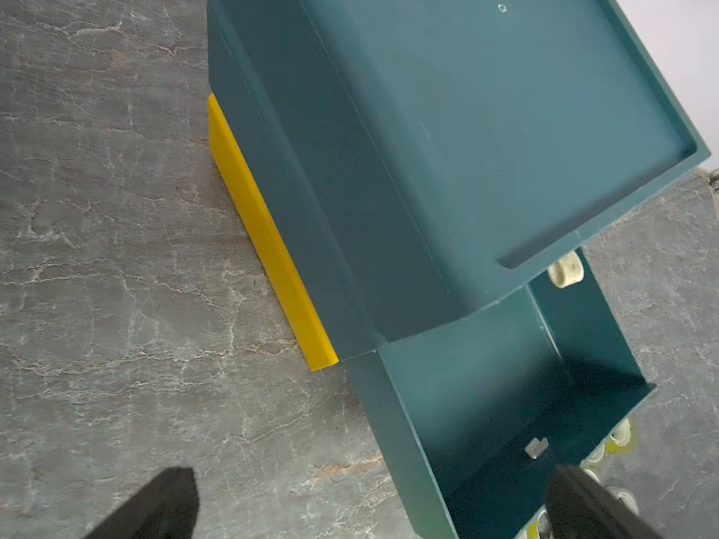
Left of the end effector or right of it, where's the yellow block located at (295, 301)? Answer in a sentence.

The side of the gripper that the yellow block located at (295, 301) is on is the left.

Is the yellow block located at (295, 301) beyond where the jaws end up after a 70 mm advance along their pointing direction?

yes

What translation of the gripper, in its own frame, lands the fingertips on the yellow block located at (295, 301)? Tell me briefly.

You'd move 50 mm left, 49 mm down and 168 mm forward.

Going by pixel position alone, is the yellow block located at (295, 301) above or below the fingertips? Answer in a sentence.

The yellow block located at (295, 301) appears above the fingertips in the picture.

